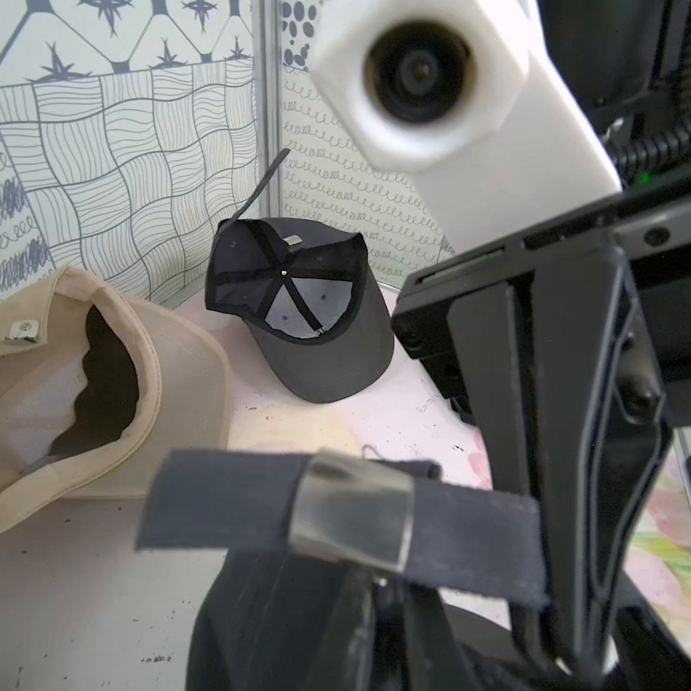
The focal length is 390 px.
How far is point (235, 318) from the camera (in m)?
0.562
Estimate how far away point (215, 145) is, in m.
0.594
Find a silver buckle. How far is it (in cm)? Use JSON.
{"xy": [352, 525], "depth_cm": 6.7}
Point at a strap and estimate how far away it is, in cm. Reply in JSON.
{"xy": [496, 546], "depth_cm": 7.2}
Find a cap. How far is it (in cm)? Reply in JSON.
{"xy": [290, 277], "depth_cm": 60.1}
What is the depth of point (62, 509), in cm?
34.3
